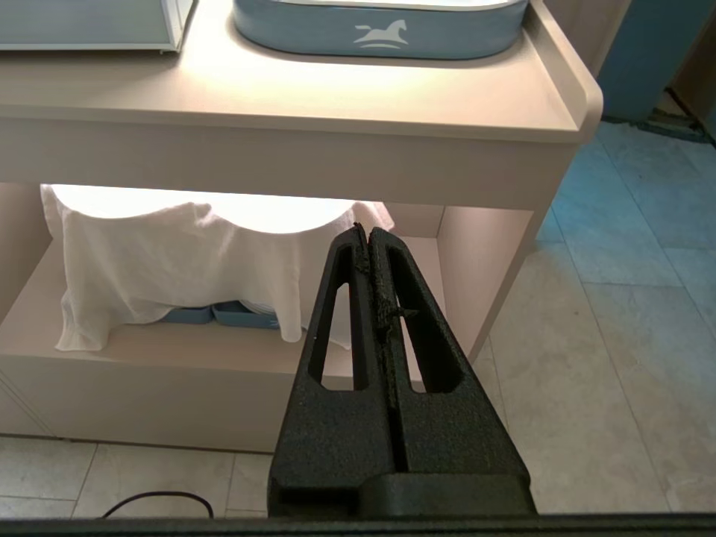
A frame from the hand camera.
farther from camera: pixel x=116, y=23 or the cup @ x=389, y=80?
no cup in this image

